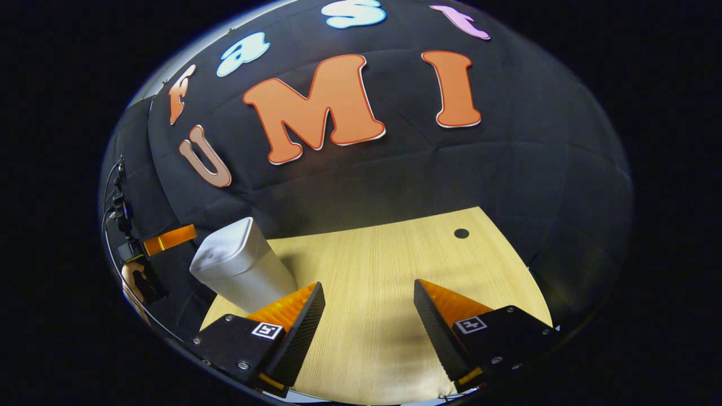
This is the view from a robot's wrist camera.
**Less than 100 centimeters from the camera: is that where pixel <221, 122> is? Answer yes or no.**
yes

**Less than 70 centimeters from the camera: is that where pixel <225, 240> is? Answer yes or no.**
yes

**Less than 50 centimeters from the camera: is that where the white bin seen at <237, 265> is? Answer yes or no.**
yes

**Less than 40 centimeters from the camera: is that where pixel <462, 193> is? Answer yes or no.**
no

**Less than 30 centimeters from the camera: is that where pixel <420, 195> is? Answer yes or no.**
no

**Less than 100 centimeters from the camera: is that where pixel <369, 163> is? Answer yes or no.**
yes

